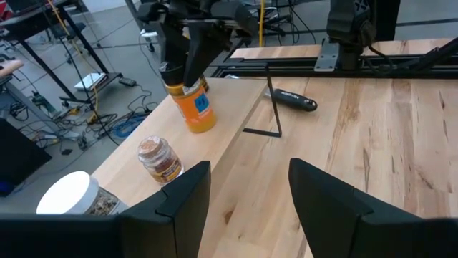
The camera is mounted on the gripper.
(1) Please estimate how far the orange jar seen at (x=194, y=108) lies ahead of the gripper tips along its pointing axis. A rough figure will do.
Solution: About 9 inches
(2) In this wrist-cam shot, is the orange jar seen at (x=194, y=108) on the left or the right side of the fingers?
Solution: Left
